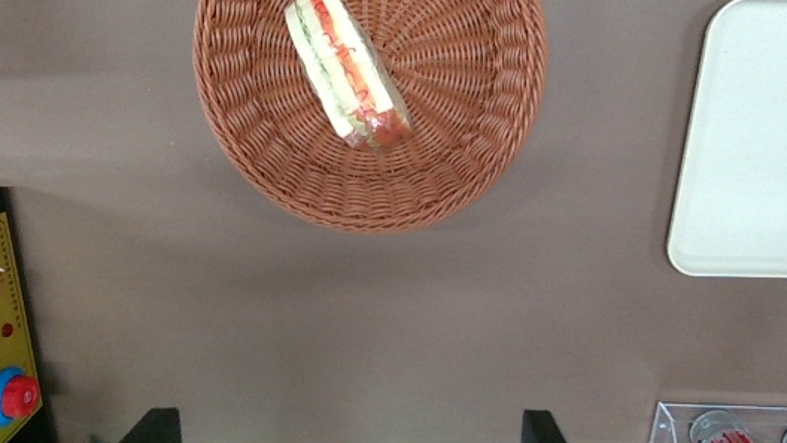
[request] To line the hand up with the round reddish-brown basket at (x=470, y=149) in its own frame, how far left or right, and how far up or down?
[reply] It's 7.9 cm to the right and 6.6 cm up.
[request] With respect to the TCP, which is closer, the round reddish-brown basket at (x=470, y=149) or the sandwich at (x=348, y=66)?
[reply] The nearer one: the sandwich.
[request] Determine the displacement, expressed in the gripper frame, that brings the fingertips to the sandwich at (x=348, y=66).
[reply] The TCP reaches the sandwich at (x=348, y=66) after a tool-frame translation of 2.5 cm to the left, 13.1 cm up and 29.9 cm forward.
